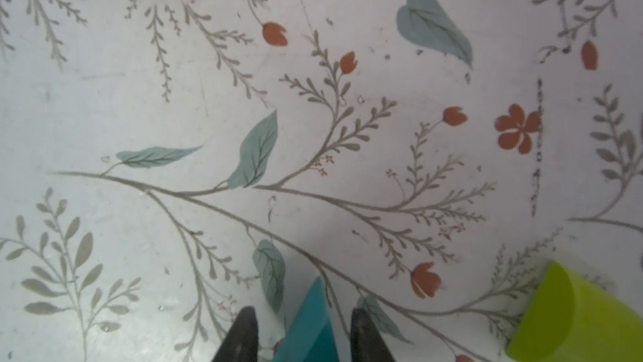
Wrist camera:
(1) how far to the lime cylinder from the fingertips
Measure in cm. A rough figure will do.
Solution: Close to 8 cm.
